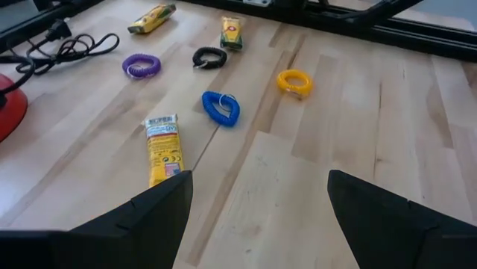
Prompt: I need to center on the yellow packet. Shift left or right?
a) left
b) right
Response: a)

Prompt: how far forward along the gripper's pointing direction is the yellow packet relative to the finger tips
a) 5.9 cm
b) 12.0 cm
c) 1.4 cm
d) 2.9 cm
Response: b)

